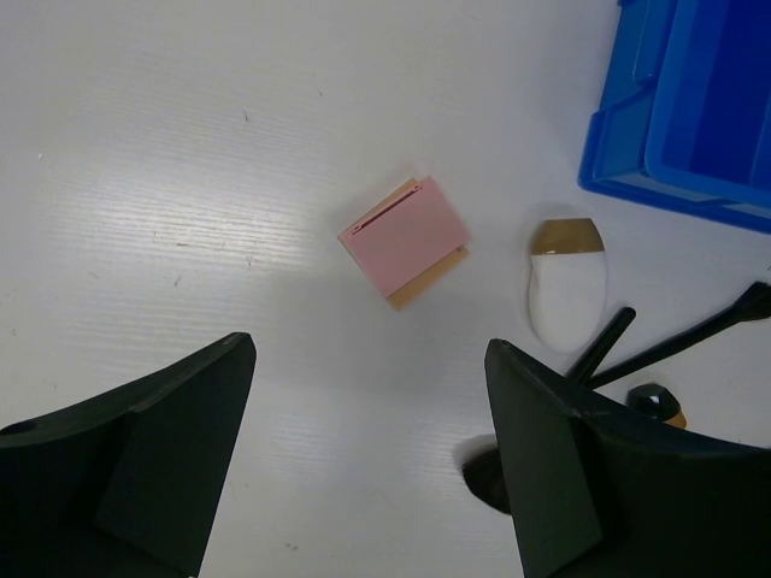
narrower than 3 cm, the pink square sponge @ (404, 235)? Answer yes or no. no
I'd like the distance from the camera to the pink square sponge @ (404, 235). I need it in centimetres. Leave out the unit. 31
